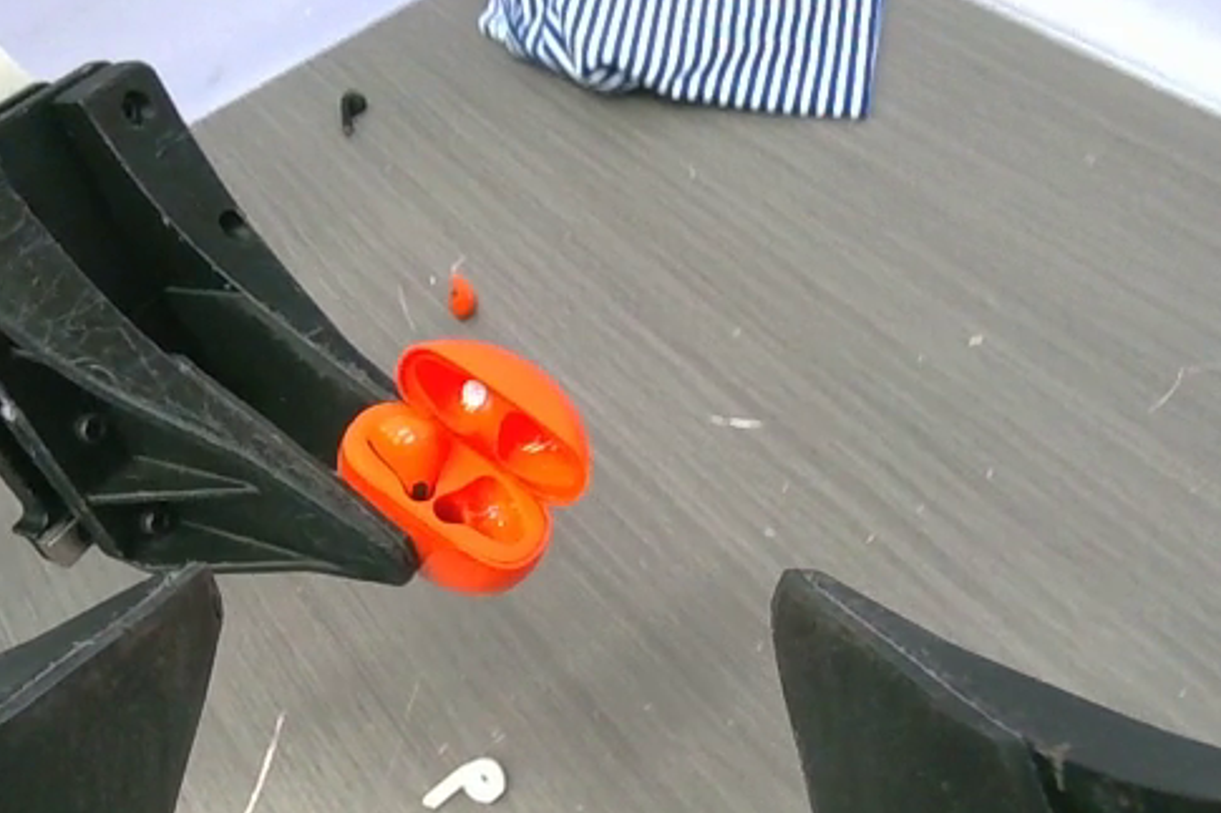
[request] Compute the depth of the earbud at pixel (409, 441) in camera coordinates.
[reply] around 20.3 cm
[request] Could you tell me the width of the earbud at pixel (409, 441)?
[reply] around 1.4 cm
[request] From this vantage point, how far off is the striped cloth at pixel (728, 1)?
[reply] around 61.4 cm
